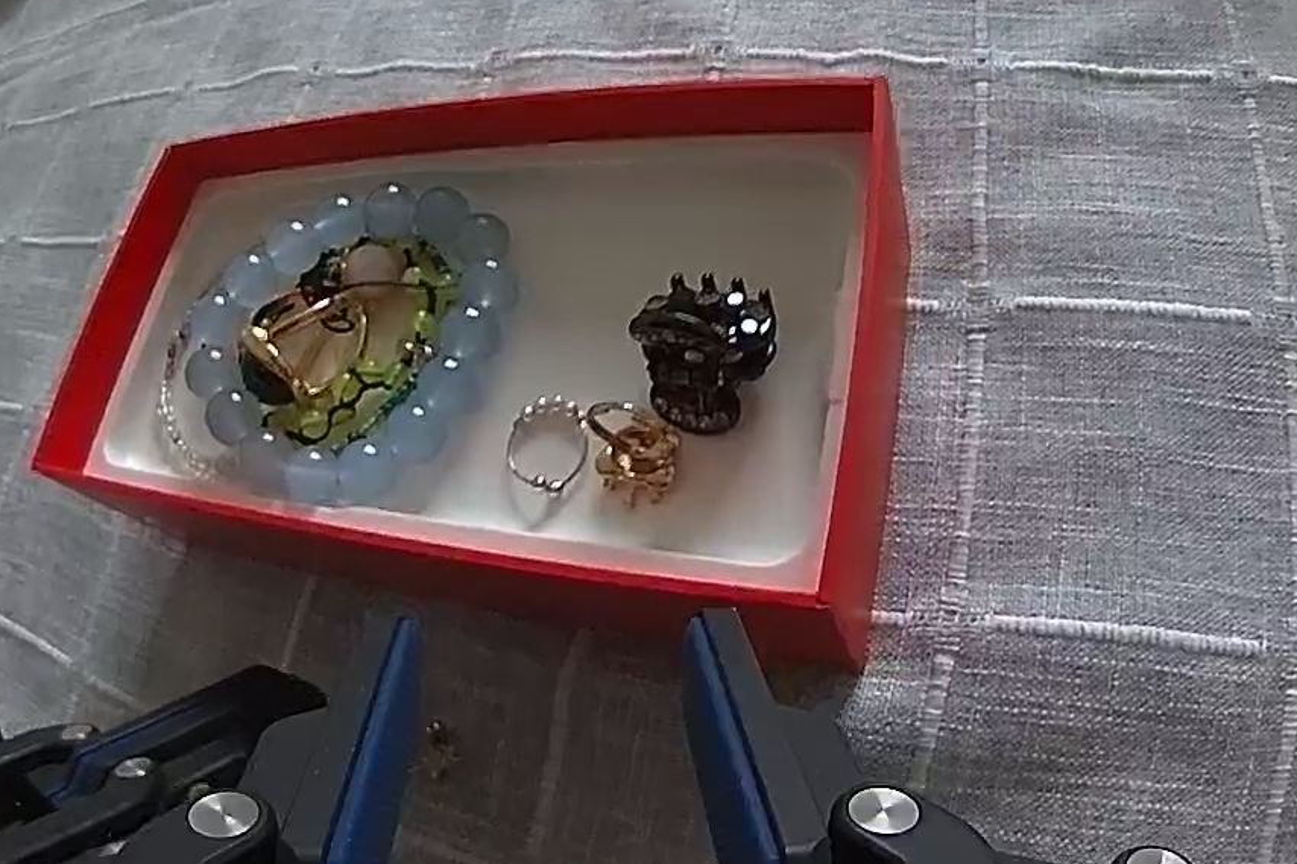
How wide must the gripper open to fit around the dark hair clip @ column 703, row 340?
2.1 cm
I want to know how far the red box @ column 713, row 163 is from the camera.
17.1 cm
